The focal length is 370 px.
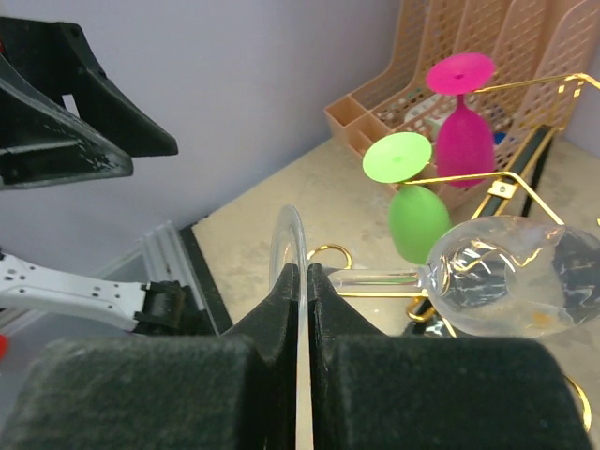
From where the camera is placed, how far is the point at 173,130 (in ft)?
2.36

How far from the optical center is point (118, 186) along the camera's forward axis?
0.74 metres

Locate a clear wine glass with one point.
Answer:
(506, 276)

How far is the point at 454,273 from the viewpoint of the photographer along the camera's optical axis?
0.19 meters

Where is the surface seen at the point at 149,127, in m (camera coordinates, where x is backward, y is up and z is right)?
(-0.280, 0.078, -0.120)

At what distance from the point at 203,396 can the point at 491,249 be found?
19.2 centimetres

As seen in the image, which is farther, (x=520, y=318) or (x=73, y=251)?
(x=73, y=251)

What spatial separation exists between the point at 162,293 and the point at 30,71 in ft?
1.29

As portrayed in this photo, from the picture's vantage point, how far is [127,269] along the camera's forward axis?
0.83 meters

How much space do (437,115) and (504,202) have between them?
43.0cm

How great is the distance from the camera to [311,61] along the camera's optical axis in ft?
2.50

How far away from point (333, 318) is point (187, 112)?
0.71 metres

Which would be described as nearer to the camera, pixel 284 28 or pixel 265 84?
pixel 284 28

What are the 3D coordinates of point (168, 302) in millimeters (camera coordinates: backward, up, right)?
(-577, -114, -217)

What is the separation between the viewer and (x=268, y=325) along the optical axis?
0.277 feet

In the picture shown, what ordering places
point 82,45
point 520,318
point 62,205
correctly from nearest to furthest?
point 520,318
point 82,45
point 62,205

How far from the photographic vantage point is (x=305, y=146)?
2.931ft

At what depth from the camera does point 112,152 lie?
227mm
